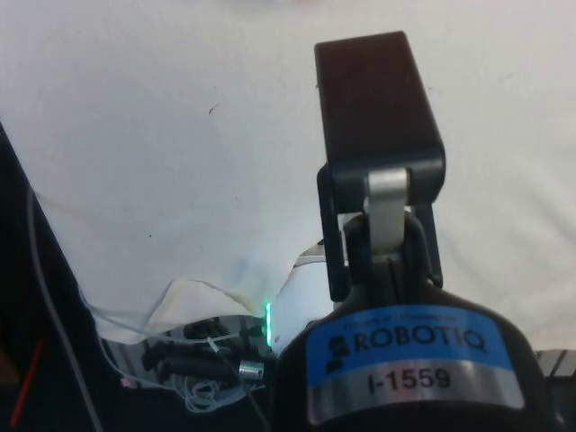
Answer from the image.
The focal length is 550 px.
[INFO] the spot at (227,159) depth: 62 centimetres.
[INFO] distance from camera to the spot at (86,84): 56 centimetres.
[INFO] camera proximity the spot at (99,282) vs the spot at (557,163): The spot at (557,163).
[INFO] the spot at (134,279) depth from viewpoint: 76 centimetres.
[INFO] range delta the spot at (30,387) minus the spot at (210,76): 45 centimetres.
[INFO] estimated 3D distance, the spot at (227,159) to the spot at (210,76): 10 centimetres.
